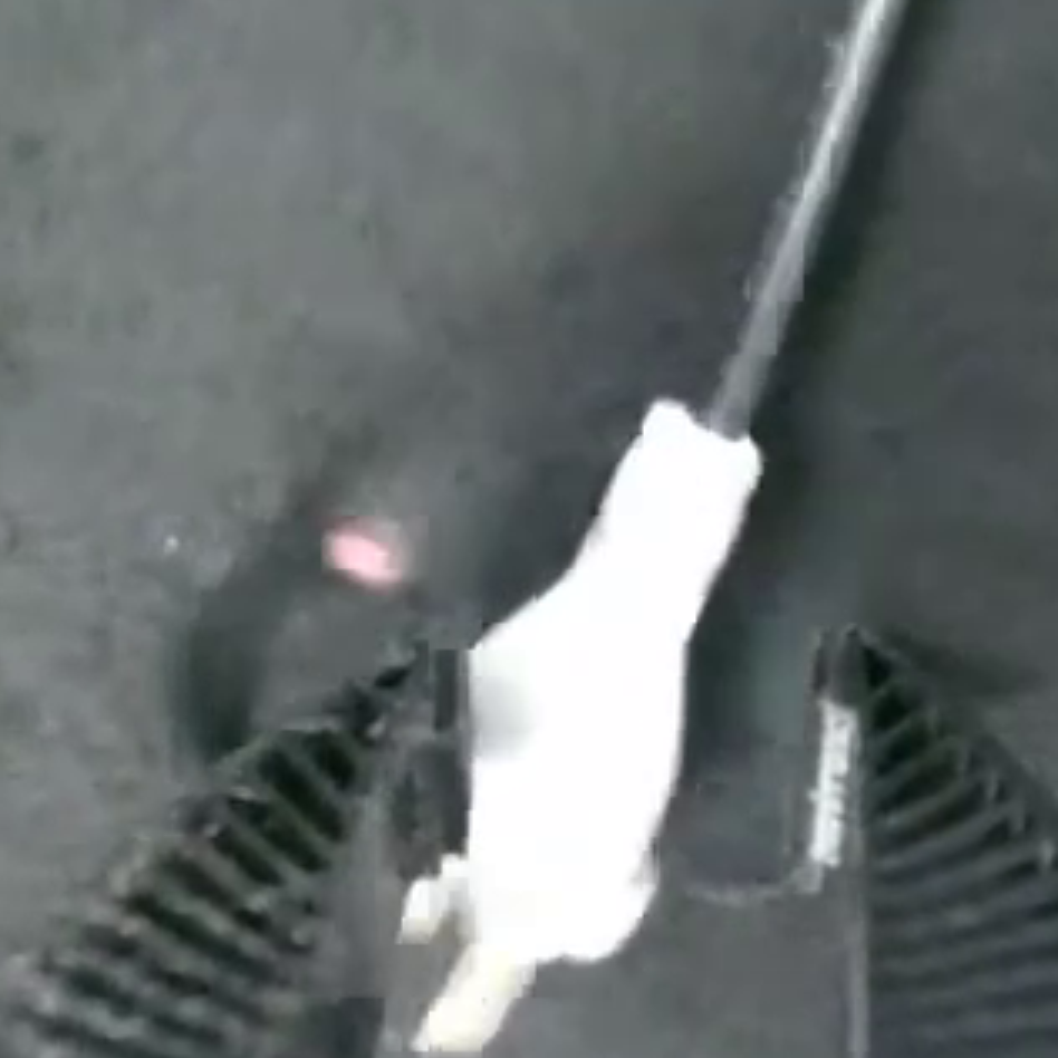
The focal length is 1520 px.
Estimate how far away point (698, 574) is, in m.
0.116
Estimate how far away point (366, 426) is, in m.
0.118
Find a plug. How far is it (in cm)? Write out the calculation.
Position in the image: (574, 718)
Edge pixels: (469, 705), (680, 760)
Span in the image = sqrt((680 - 469)^2 + (760 - 705)^2) = 218 px
Real span: about 1.7 cm
Depth = focal length * real span / span in the image = 1520 * 1.7 / 218 = 11.9 cm
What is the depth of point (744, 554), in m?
0.120
